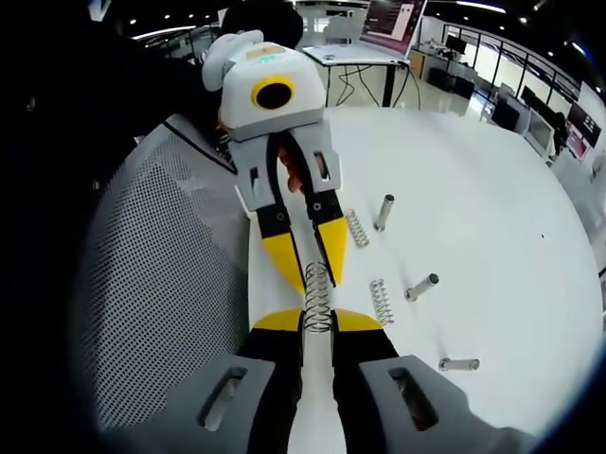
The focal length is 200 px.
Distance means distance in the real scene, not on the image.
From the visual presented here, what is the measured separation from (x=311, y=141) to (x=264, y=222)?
7.2 centimetres

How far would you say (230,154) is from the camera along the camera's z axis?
0.143 m

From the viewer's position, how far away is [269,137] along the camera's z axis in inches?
5.71

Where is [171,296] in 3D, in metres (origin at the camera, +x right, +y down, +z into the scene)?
(-0.135, 0.070, 0.152)

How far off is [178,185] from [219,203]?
2.72 inches

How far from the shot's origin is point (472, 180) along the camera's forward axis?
0.308 metres

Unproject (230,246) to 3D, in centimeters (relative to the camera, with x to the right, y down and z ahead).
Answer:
(-10.7, 3.0, 25.4)

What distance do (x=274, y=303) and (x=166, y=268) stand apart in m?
0.123

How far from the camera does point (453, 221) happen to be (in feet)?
0.835

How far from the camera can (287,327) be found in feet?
0.275

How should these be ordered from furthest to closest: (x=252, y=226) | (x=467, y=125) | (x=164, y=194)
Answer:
(x=467, y=125), (x=252, y=226), (x=164, y=194)

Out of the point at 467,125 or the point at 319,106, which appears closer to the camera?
the point at 319,106

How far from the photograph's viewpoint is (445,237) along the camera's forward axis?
240mm

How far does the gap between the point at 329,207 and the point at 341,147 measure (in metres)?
0.269

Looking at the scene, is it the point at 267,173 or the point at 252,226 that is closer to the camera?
the point at 267,173

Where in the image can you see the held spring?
(319, 296)

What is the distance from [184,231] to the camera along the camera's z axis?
0.623 feet

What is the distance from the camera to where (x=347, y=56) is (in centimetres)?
40.0
